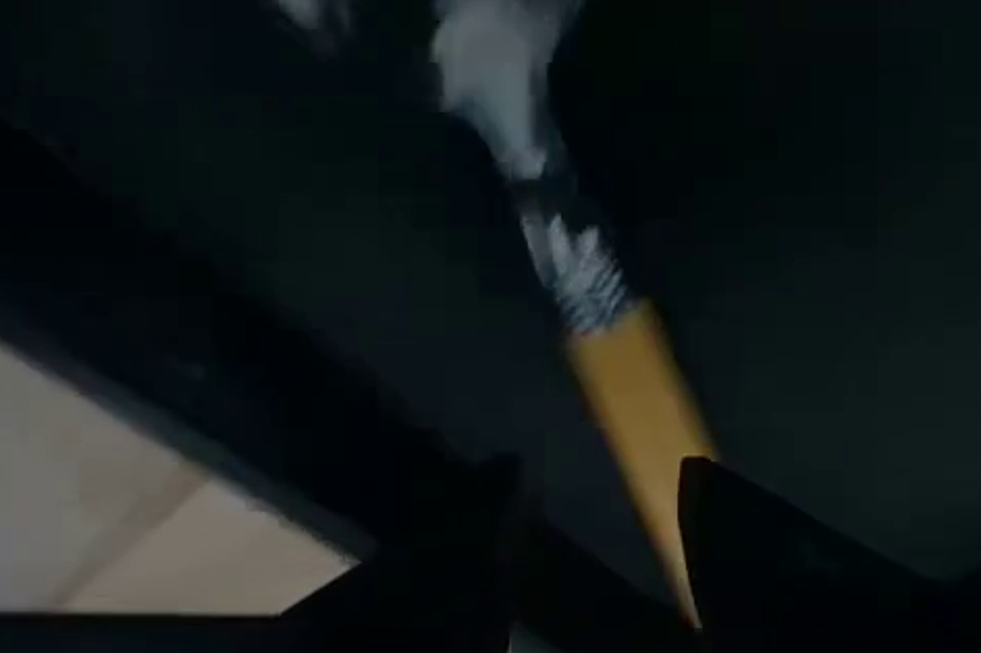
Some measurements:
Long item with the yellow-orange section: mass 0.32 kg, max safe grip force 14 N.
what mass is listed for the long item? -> 0.32 kg
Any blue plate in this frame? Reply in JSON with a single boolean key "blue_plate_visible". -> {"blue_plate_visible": false}
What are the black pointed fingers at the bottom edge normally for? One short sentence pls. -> They are normally used for grasping and holding objects.
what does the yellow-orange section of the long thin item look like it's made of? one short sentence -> It looks like plastic or painted wood.
